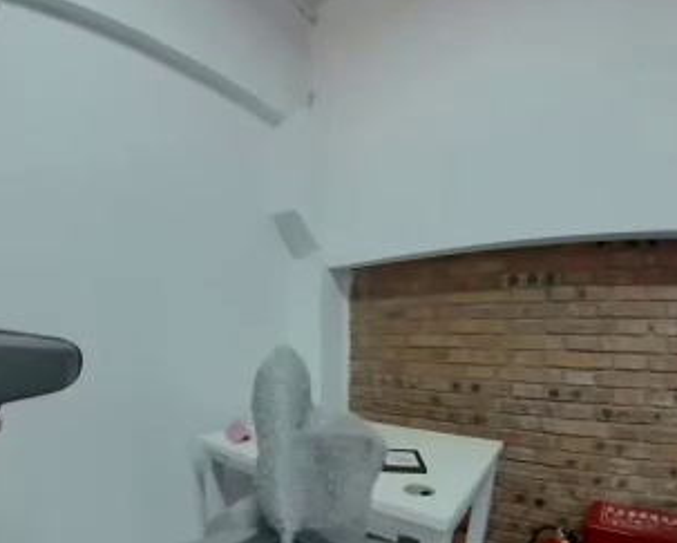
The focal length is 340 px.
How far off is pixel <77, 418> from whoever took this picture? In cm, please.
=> 68.8 centimeters.
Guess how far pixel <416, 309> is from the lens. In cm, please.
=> 144.0 centimeters.
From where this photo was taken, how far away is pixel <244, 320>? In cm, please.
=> 128.2 centimeters.
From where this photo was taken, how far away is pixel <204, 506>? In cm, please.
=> 92.0 centimeters.
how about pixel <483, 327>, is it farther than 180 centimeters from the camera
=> No.
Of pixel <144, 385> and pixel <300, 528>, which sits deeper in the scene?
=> Pixel <144, 385>.
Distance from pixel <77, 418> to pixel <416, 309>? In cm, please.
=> 131.6 centimeters.
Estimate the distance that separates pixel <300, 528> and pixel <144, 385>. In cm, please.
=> 102.6 centimeters.
